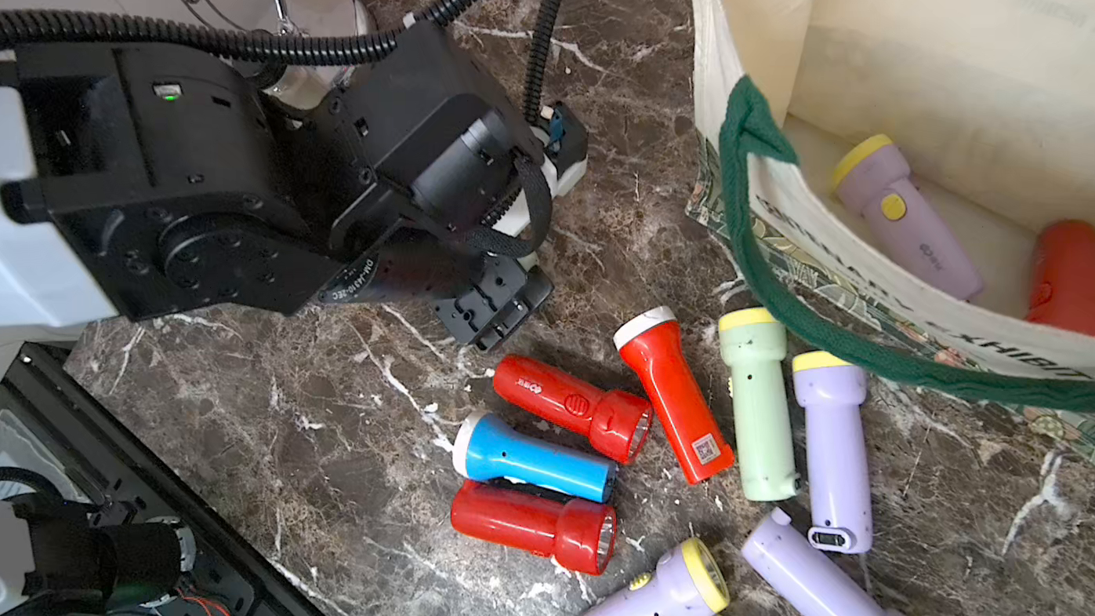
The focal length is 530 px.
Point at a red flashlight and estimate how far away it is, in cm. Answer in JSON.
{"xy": [647, 340], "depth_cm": 36.9}
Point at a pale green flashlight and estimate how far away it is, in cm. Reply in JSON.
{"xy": [752, 334], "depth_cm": 35.3}
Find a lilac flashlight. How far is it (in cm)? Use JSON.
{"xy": [804, 576], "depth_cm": 32.8}
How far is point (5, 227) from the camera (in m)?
0.139
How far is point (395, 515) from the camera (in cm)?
43.5
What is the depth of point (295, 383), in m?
0.481
